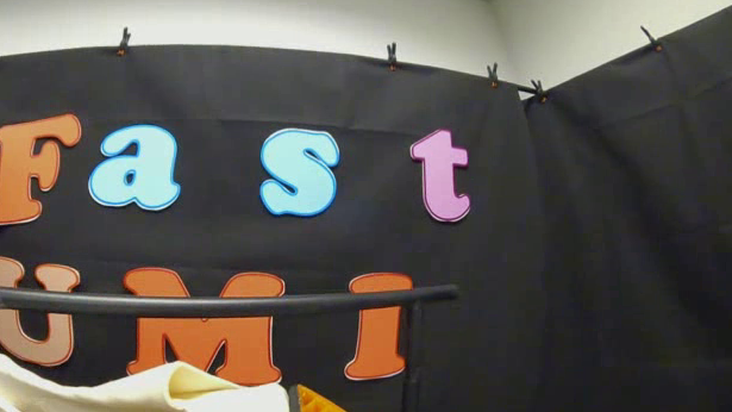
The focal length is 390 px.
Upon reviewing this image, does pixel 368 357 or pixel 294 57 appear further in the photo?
pixel 294 57

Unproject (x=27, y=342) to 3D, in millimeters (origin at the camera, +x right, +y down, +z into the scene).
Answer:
(-771, 375, 573)

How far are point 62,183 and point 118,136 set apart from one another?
19.8 cm

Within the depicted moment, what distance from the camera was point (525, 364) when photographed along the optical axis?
0.96 m

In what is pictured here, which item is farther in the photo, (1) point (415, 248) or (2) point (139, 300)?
(1) point (415, 248)

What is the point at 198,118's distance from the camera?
34.14 inches

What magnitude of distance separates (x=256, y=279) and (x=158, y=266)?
0.722 ft

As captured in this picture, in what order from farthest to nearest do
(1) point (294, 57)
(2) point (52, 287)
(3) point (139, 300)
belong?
(1) point (294, 57) → (2) point (52, 287) → (3) point (139, 300)

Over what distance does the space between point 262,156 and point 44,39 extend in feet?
3.11

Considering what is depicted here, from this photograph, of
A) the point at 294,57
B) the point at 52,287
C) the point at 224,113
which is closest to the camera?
the point at 52,287

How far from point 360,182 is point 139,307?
74.0 centimetres

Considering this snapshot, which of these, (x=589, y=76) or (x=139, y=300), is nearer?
(x=139, y=300)

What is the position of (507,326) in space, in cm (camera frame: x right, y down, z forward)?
(41.0, 36.8, 96.5)

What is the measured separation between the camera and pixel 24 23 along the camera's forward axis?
0.77 meters

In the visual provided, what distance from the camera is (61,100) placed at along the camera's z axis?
0.74 metres

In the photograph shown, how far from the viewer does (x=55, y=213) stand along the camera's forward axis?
670 millimetres

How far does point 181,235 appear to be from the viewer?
2.496 feet

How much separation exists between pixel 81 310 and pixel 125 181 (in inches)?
26.72

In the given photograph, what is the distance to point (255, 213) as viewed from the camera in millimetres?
831

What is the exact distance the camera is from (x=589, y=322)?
90.3 centimetres

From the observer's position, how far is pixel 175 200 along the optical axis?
0.79 m

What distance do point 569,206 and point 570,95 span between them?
0.43 metres

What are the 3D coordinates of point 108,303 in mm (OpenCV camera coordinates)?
(-181, 81, 219)
